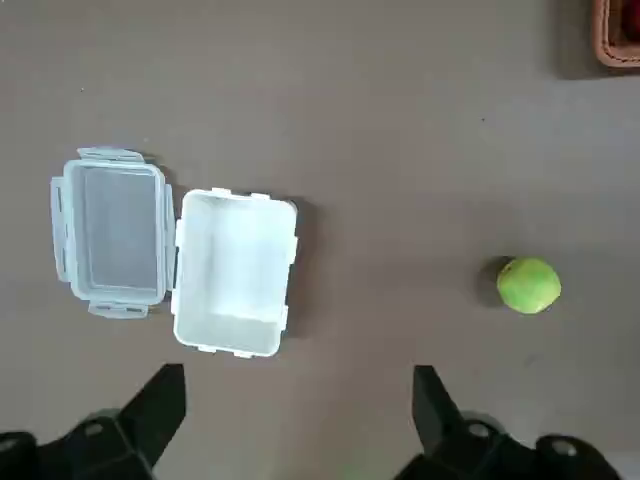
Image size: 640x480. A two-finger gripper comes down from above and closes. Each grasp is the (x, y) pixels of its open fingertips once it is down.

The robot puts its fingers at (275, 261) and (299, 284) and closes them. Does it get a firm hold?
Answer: No

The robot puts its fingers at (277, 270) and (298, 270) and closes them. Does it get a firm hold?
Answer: Yes

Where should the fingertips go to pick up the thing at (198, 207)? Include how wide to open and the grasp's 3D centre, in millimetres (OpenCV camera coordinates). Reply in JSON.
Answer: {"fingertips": [[270, 272], [304, 273]], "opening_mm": 49, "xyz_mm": [-48, 39, 550]}

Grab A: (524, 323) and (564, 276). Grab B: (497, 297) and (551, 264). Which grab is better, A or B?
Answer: B

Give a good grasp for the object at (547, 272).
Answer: [[508, 309], [544, 259]]

